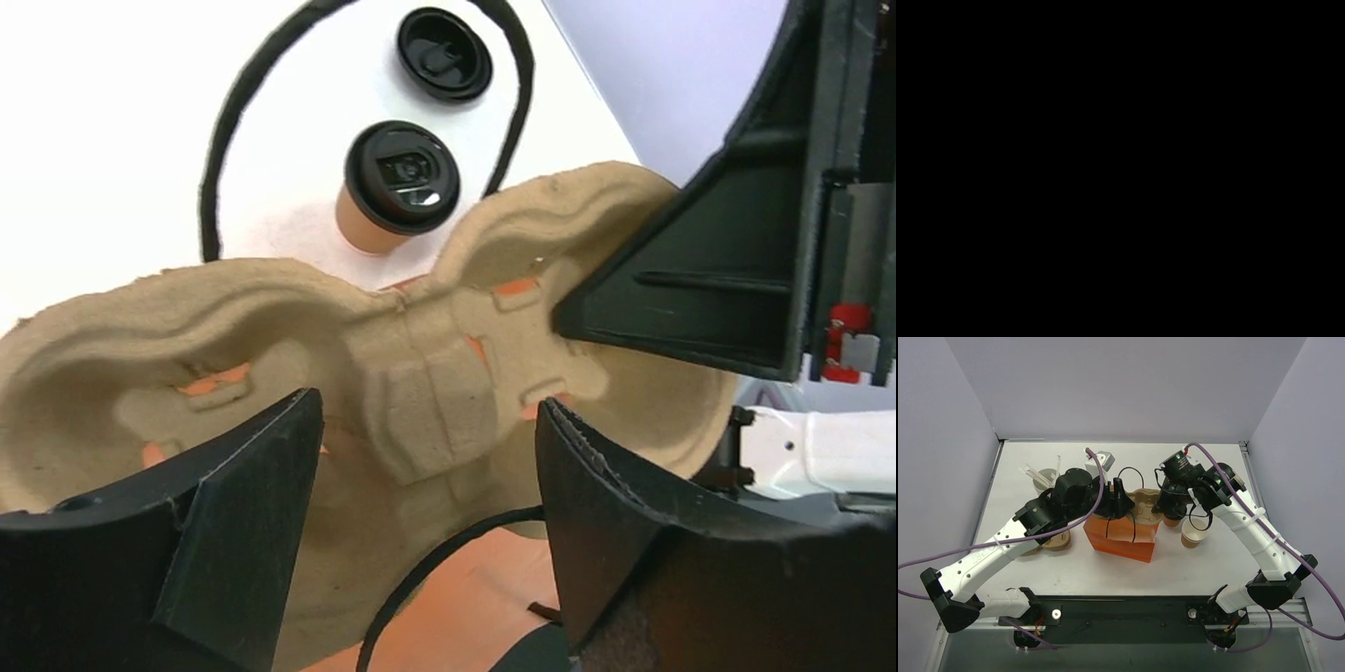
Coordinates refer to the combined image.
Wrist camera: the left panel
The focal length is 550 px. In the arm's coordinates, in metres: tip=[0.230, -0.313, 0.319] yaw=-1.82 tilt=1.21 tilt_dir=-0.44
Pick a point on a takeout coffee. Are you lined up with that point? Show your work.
Takeout coffee: pixel (399, 174)
Where the gripper would land, going straight down: (258, 461)
Offset right in the image ~ 0.060 m
Offset up in the image ~ 0.197 m
Image right, in the arm's axes = (cos(yaw), sin(yaw)) = (cos(-1.82), sin(-1.82)) = (-0.247, -0.969)
Image up, in the arm's axes = (-sin(yaw), cos(yaw)) = (0.969, -0.247)
Move = offset right * image right + offset up * image up = 0.060 * (-0.247, -0.969) + 0.197 * (0.969, -0.247) = (0.176, -0.107) m
New position = tip + move = (0.230, -0.313) + (0.176, -0.107) = (0.406, -0.420) m
Length of the move = sqrt(0.176**2 + (-0.107)**2) = 0.206 m
Lined up (within 0.02 m)? 0.206 >= 0.02, so no
